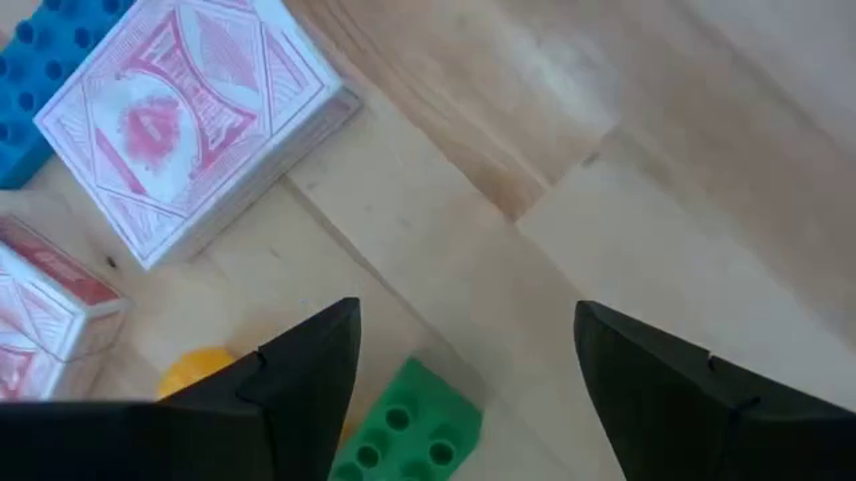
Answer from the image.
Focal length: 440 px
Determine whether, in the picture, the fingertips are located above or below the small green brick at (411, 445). above
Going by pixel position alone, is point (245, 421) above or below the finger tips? below
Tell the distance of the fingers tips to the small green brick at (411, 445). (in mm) 52 mm
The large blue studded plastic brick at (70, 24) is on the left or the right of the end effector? left
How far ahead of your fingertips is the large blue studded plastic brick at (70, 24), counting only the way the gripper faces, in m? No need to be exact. 0.07 m
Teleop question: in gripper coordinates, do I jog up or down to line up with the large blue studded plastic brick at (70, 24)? up
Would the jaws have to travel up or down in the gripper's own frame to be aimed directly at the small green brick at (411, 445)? down
